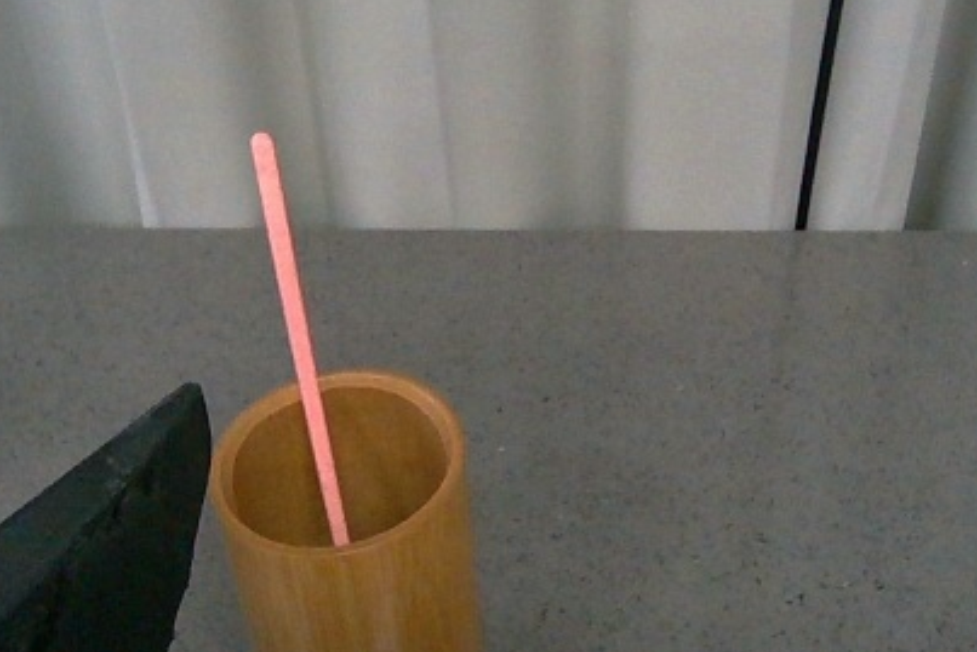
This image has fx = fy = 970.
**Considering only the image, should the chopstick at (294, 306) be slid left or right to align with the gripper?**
right

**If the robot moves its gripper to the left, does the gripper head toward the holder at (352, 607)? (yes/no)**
yes

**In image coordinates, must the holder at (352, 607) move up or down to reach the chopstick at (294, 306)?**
up

